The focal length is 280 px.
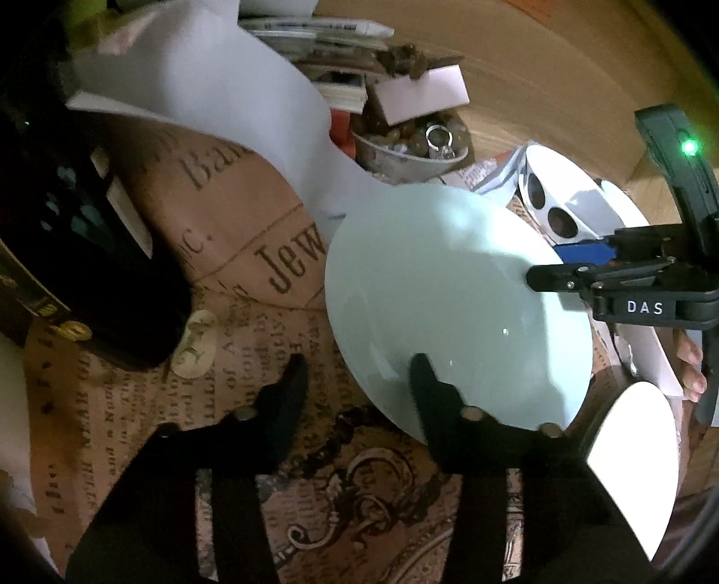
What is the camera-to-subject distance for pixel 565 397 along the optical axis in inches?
4.69

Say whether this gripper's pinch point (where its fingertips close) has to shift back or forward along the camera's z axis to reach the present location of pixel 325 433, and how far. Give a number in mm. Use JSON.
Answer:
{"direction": "back", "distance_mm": 25}

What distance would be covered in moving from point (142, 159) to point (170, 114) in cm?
2.3

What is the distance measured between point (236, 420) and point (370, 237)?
123mm

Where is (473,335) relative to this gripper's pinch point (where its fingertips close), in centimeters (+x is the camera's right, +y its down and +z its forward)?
(6.4, -0.9, 1.3)

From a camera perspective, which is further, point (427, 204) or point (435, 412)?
point (427, 204)

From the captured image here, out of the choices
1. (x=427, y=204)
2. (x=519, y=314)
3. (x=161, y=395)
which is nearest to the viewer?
(x=161, y=395)

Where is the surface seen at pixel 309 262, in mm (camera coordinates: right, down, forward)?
(-24, -13, 130)

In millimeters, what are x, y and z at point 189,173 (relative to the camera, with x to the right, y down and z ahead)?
(-72, -49, 94)

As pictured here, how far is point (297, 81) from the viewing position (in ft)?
0.323

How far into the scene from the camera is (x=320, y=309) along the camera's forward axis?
0.438 feet

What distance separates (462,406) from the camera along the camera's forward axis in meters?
0.079

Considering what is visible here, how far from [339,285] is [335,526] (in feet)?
0.364

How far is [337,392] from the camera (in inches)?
4.67

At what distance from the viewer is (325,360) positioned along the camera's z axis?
126 millimetres

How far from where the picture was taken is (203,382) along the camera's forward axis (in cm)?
10.9

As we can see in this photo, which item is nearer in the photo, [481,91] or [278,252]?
[278,252]

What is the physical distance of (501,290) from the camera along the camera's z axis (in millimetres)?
165

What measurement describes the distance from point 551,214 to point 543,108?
16.3 centimetres

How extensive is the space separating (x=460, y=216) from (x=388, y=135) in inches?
3.15

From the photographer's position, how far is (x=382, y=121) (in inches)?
6.85

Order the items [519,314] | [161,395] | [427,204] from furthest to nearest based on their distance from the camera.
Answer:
1. [427,204]
2. [519,314]
3. [161,395]

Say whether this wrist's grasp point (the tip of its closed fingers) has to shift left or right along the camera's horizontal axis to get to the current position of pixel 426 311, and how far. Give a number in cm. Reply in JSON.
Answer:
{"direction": "right", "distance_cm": 3.7}

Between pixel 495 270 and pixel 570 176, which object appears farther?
pixel 570 176

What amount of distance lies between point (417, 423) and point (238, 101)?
0.503 feet

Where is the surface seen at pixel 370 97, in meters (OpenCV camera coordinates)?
(0.008, -0.135, 0.161)

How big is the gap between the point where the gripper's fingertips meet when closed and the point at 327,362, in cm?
1.5
